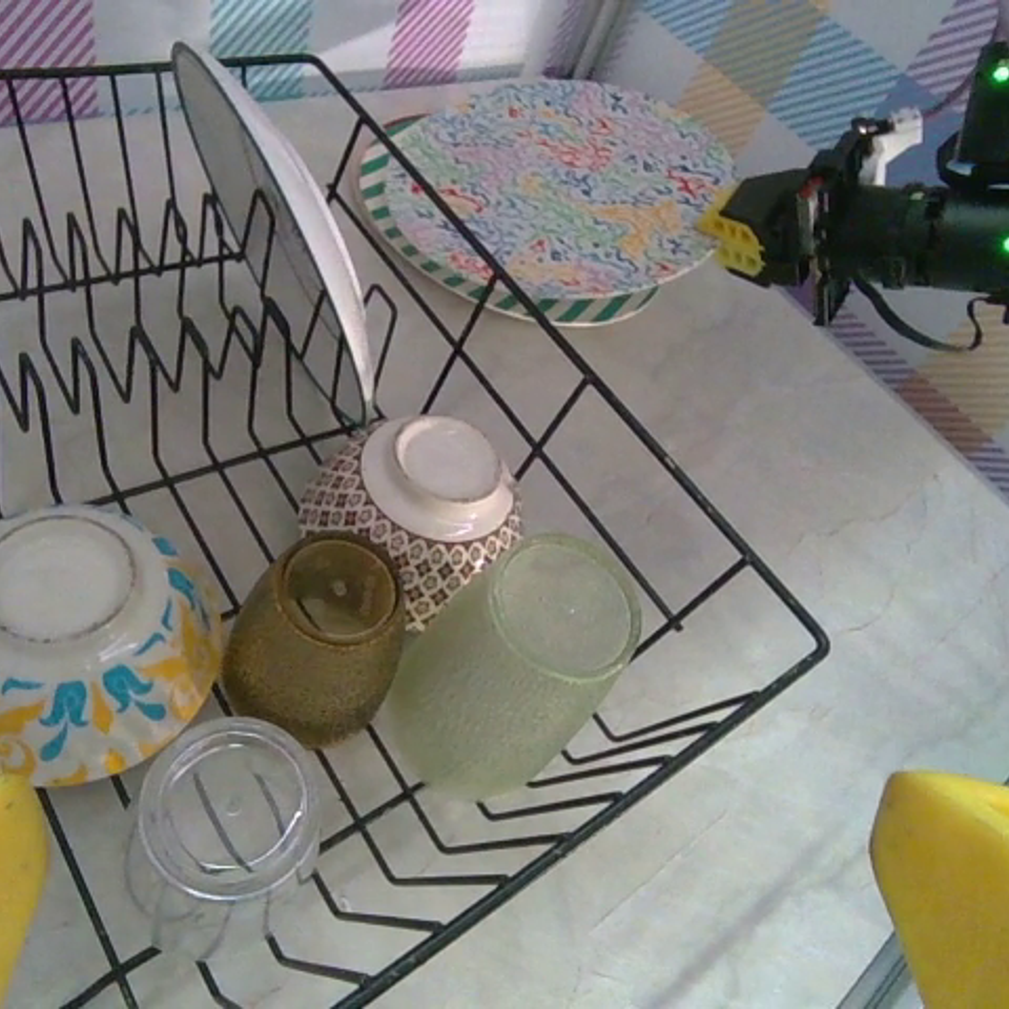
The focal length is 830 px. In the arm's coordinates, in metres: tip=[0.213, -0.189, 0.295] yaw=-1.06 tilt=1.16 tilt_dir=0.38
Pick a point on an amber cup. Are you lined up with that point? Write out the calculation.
Amber cup: pixel (320, 629)
Spot straight below the gripper: below the image
Gap right in the image ~ 0.002 m
Gap up in the image ~ 0.120 m
Image right, in the arm's axes = (cos(yaw), sin(yaw)) = (cos(-1.06), sin(-1.06)) = (0.489, -0.872)
Image up, in the arm's axes = (-sin(yaw), cos(yaw)) = (0.872, 0.489)
Move = gap right * image right + gap up * image up = 0.002 * (0.489, -0.872) + 0.120 * (0.872, 0.489) = (0.106, 0.057) m
New position = tip + move = (0.213, -0.189) + (0.106, 0.057) = (0.319, -0.132) m
Distance to move = sqrt(0.106**2 + 0.057**2) = 0.120 m
Lined up (within 0.02 m)? 0.120 >= 0.02, so no
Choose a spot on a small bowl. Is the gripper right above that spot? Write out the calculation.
Small bowl: pixel (64, 640)
Spot straight below the gripper: below the image
Gap right in the image ~ -0.083 m
Gap up in the image ~ 0.115 m
Image right, in the arm's axes = (cos(yaw), sin(yaw)) = (cos(-1.06), sin(-1.06)) = (0.489, -0.872)
Image up, in the arm's axes = (-sin(yaw), cos(yaw)) = (0.872, 0.489)
Move = gap right * image right + gap up * image up = -0.083 * (0.489, -0.872) + 0.115 * (0.872, 0.489) = (0.060, 0.129) m
New position = tip + move = (0.213, -0.189) + (0.060, 0.129) = (0.273, -0.060) m
Distance to move = sqrt(0.060**2 + 0.129**2) = 0.142 m
Lined up (within 0.02 m)? 0.142 >= 0.02, so no
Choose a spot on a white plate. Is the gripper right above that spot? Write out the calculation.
White plate: pixel (240, 135)
Spot straight below the gripper: below the image
Gap right in the image ~ -0.063 m
Gap up in the image ~ 0.319 m
Image right, in the arm's axes = (cos(yaw), sin(yaw)) = (cos(-1.06), sin(-1.06)) = (0.489, -0.872)
Image up, in the arm's axes = (-sin(yaw), cos(yaw)) = (0.872, 0.489)
Move = gap right * image right + gap up * image up = -0.063 * (0.489, -0.872) + 0.319 * (0.872, 0.489) = (0.247, 0.211) m
New position = tip + move = (0.213, -0.189) + (0.247, 0.211) = (0.460, 0.022) m
Distance to move = sqrt(0.247**2 + 0.211**2) = 0.325 m
Lined up (within 0.02 m)? 0.325 >= 0.02, so no
